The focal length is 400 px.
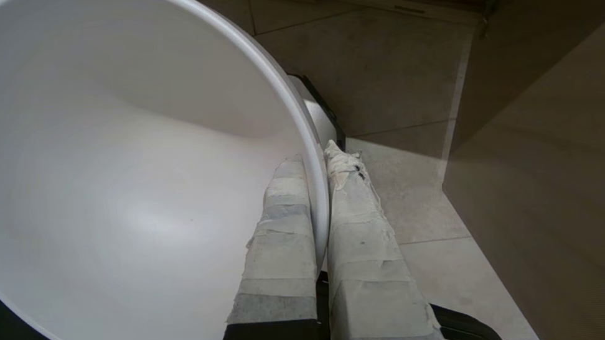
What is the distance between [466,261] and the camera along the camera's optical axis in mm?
1151

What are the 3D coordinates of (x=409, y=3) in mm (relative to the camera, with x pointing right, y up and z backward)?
(242, 381, -941)

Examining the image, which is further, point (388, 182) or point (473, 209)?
point (388, 182)

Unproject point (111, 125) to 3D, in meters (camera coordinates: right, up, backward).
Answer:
(-0.095, 0.022, -0.195)

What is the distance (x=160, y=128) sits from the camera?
199mm

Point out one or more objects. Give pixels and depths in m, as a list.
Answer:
- dish (102, 178): 0.198 m

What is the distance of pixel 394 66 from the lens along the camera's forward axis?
1.087 m

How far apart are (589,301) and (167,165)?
0.361 m

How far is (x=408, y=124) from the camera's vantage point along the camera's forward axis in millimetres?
1109

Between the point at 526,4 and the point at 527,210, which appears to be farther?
the point at 526,4

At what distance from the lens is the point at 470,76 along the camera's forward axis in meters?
0.968

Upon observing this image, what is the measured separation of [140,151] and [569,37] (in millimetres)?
488

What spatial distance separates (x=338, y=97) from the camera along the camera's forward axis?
3.705 ft

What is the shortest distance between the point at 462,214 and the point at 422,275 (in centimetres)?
42.1

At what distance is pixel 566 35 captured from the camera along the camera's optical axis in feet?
1.566

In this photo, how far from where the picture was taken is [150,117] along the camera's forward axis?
0.641 ft

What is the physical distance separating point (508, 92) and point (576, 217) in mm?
323

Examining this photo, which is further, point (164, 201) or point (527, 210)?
point (527, 210)
